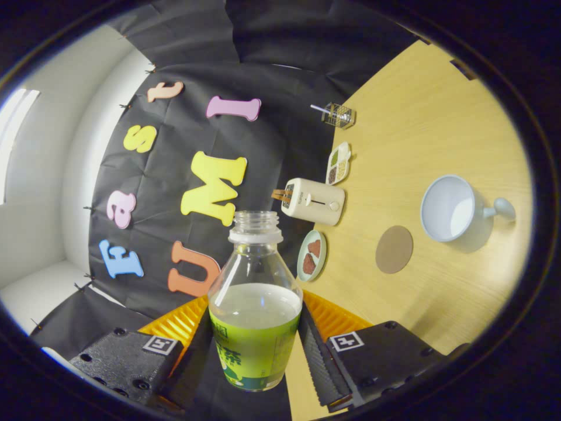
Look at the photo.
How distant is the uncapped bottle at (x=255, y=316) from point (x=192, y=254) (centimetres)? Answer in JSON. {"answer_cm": 85.7}
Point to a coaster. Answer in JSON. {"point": [394, 249]}
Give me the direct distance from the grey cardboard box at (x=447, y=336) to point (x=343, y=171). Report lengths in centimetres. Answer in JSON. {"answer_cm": null}
